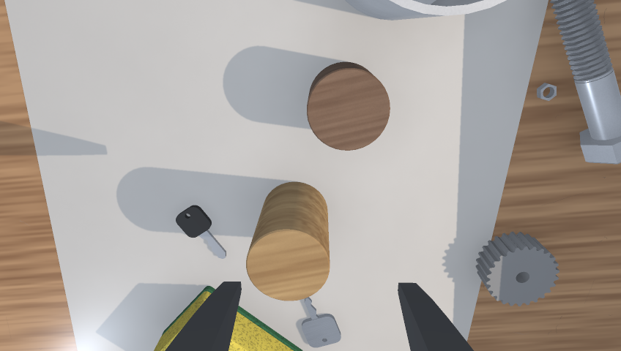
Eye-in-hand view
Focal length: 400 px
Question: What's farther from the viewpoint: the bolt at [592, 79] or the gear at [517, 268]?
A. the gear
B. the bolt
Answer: A. the gear

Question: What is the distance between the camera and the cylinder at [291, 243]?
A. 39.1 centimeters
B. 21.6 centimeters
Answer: B. 21.6 centimeters

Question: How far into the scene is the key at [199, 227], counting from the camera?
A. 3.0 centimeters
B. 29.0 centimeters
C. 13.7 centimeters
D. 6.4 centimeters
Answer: B. 29.0 centimeters

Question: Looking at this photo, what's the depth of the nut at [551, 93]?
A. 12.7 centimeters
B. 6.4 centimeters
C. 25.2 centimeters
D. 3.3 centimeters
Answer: C. 25.2 centimeters

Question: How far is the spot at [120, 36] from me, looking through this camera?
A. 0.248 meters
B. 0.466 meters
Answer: A. 0.248 meters

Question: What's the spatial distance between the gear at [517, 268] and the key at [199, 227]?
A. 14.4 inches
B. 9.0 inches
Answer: B. 9.0 inches

